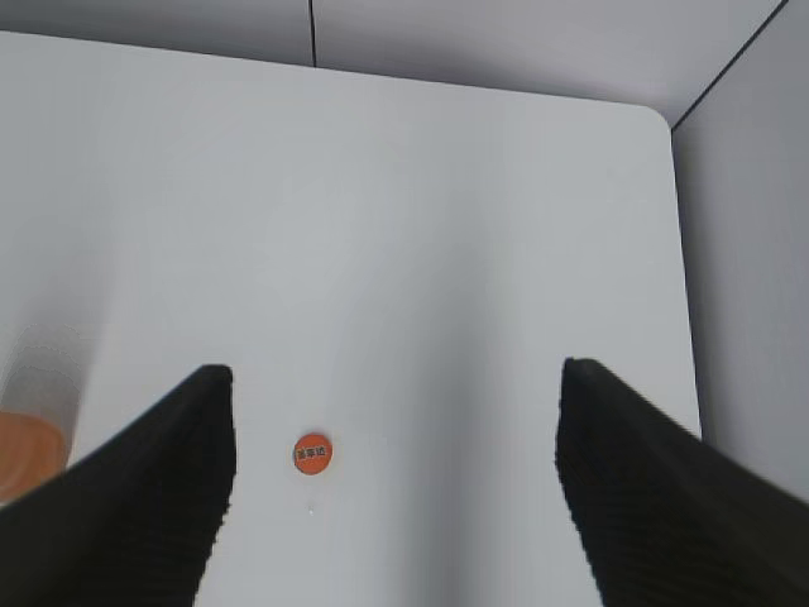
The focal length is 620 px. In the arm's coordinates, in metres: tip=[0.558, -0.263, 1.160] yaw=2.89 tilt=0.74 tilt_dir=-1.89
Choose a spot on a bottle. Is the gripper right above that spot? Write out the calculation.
Bottle: pixel (23, 459)
Spot straight below the gripper: (364, 465)
Error right in the image ≈ -0.235 m
Error up in the image ≈ 0.008 m
Image right, in the arm's axes = (cos(yaw), sin(yaw)) = (cos(2.89), sin(2.89)) = (-0.969, 0.249)
Image up, in the arm's axes = (-sin(yaw), cos(yaw)) = (-0.249, -0.969)
Move = error right × image right + error up × image up = -0.235 × (-0.969, 0.249) + 0.008 × (-0.249, -0.969) = (0.226, -0.066) m
Goal = tip + move = (0.558, -0.263) + (0.226, -0.066) = (0.784, -0.329) m
Distance to move = √(0.226² + (-0.066)²) = 0.235 m
Lined up (within 0.02 m)? 0.235 ≥ 0.02, so no
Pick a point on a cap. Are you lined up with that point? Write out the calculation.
Cap: pixel (312, 453)
Spot straight below the gripper: (364, 465)
Error right in the image ≈ -0.041 m
Error up in the image ≈ 0.010 m
Image right, in the arm's axes = (cos(yaw), sin(yaw)) = (cos(2.89), sin(2.89)) = (-0.969, 0.249)
Image up, in the arm's axes = (-sin(yaw), cos(yaw)) = (-0.249, -0.969)
Move = error right × image right + error up × image up = -0.041 × (-0.969, 0.249) + 0.010 × (-0.249, -0.969) = (0.037, -0.020) m
Goal = tip + move = (0.558, -0.263) + (0.037, -0.020) = (0.595, -0.283) m
Distance to move = √(0.037² + (-0.020)²) = 0.042 m
Lined up (within 0.02 m)? 0.042 ≥ 0.02, so no
